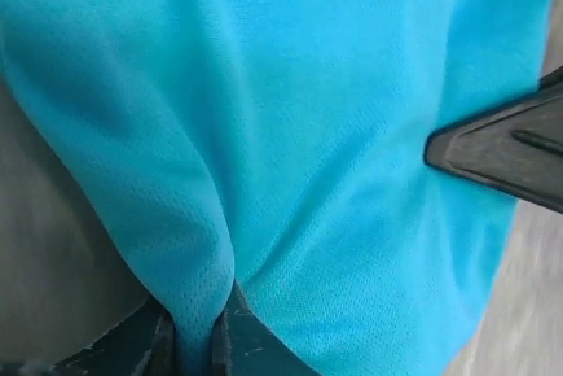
Report fingertip-to-cloth at pixel x=241, y=73 range. No need to be exact.
0.06 metres
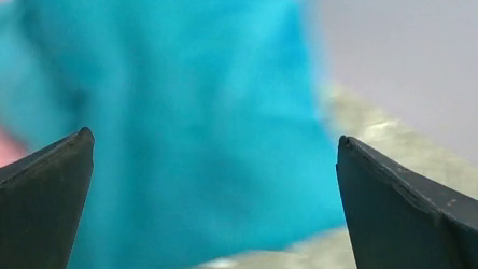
Report fingertip-to-cloth at pixel x=181, y=62 range. No need to be exact.
0.13 metres
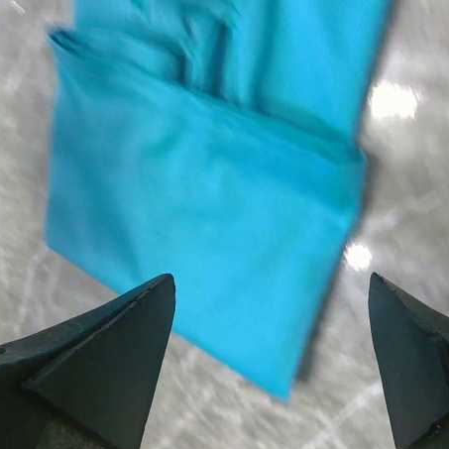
Report fingertip-to-cloth at pixel x=208, y=164 range. No need to be exact.
0.11 metres
